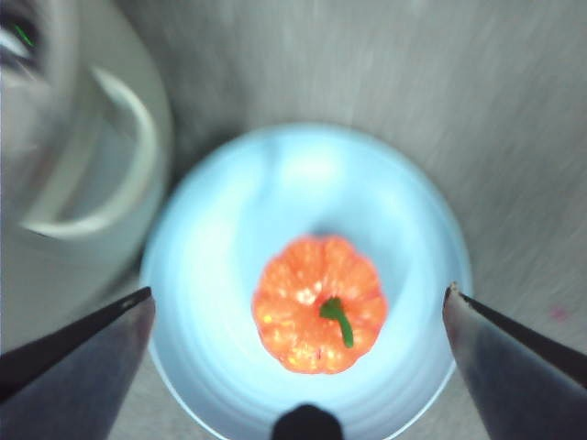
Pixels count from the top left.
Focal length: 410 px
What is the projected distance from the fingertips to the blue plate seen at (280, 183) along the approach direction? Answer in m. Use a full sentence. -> The blue plate seen at (280, 183) lies ahead of the gripper tips, along the gripper axis, by 0.163 m.
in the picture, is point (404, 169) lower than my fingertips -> No.
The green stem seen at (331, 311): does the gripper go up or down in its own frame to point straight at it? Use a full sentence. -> In the gripper's frame, pointing straight at the green stem seen at (331, 311) requires the gripper to move down.
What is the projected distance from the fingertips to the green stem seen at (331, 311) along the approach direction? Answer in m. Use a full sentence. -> The green stem seen at (331, 311) lies ahead of the gripper tips, along the gripper axis, by 0.068 m.
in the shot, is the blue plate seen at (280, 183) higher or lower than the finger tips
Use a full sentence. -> In the shot, the blue plate seen at (280, 183) appears higher than the finger tips.
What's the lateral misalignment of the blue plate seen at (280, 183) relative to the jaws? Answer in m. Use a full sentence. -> In the left-right direction, the blue plate seen at (280, 183) is displaced from the claw by 0.014 m to the left.
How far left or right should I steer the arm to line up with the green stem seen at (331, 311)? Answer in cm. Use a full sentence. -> The lateral shift required before the jaws line up with the green stem seen at (331, 311) is 1.6 cm to the right.
